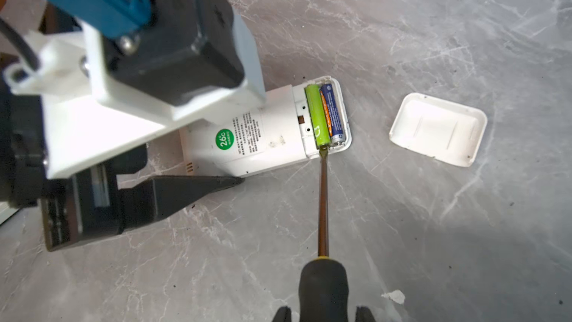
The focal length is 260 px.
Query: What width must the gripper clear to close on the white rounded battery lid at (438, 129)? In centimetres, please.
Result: 3.8
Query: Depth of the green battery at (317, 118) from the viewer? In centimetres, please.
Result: 18.5
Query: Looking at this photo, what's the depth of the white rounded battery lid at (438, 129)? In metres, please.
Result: 0.176
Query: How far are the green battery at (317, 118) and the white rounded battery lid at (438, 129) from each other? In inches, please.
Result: 3.3
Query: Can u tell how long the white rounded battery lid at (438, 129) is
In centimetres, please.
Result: 5.7
